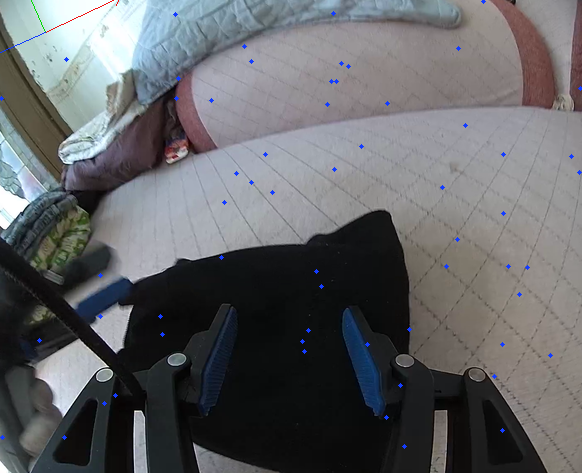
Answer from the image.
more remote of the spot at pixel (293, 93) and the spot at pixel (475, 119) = The spot at pixel (293, 93)
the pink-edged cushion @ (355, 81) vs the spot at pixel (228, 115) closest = The pink-edged cushion @ (355, 81)
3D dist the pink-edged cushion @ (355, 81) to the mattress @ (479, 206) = 28.3 cm
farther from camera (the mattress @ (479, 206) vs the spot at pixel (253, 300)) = The mattress @ (479, 206)
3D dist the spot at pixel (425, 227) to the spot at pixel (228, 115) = 42.4 cm
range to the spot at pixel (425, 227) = 20.0 cm
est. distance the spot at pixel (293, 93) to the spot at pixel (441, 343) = 42.0 cm
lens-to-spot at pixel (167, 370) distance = 6.8 cm
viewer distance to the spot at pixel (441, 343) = 13.9 cm
